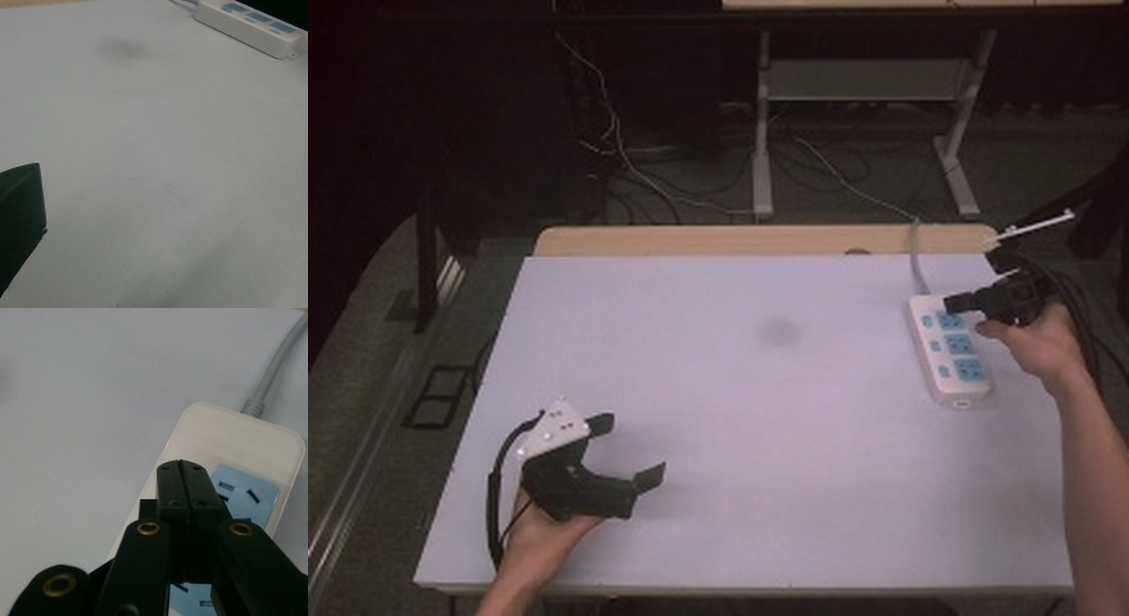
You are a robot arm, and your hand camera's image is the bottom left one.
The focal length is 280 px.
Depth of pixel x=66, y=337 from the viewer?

9.7in

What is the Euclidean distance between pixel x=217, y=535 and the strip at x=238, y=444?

3.5in

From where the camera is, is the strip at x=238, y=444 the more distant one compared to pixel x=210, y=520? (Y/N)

Y

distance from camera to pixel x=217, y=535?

2.9in

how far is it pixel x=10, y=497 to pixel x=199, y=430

5.7in

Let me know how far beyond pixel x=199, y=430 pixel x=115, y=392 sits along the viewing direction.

2.2in

